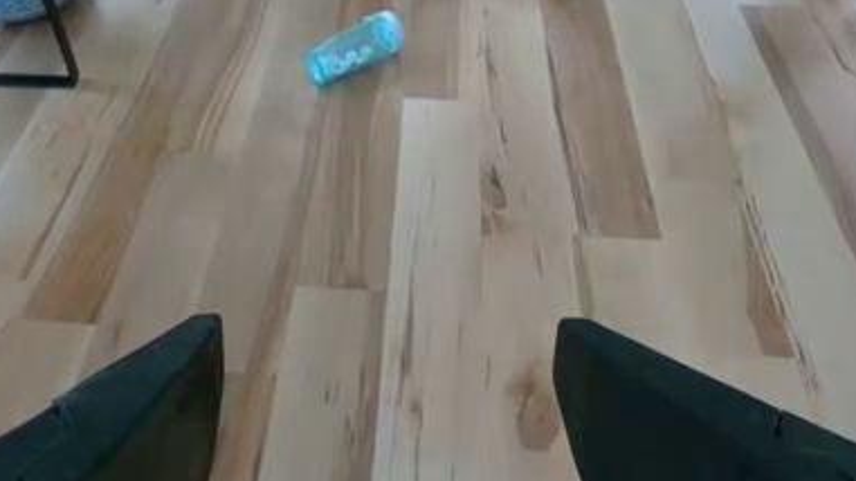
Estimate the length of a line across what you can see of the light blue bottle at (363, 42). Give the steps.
Actual span ≈ 6.6 cm
Edges: (309, 71), (401, 24)
Span in pixels = √((401 − 309)² + (71 − 24)²) = 103 px
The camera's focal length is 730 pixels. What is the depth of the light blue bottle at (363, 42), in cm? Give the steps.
Distance = focal length × actual span / span in pixels = 730 × 6.6 / 103 = 46.8 cm
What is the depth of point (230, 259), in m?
0.360
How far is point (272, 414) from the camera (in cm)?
30.4
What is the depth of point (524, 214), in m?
0.372
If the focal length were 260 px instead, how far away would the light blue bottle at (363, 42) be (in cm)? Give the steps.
Distance = focal length × actual span / span in pixels = 260 × 6.6 / 103 = 16.7 cm
